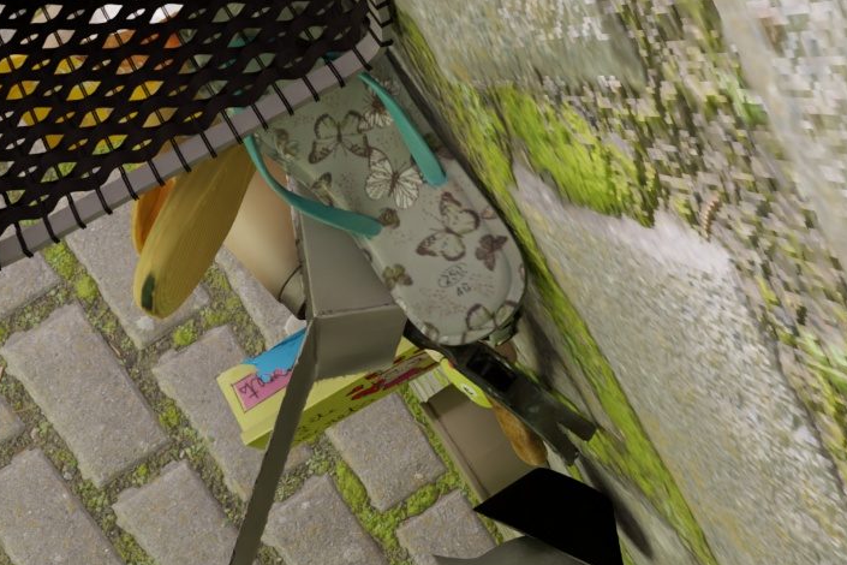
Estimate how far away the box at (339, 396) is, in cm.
105.5
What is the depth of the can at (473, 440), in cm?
109.5
